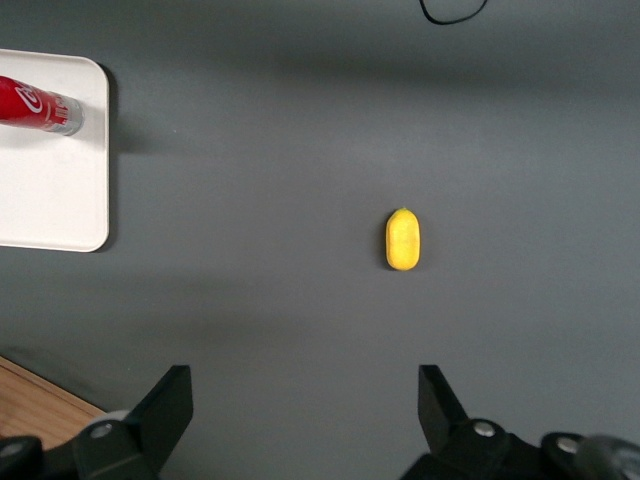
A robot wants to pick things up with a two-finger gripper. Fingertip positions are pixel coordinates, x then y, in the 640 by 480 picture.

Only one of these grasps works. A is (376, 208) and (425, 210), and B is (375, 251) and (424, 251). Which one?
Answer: B

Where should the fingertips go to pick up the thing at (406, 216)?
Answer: [[378, 238], [421, 236]]

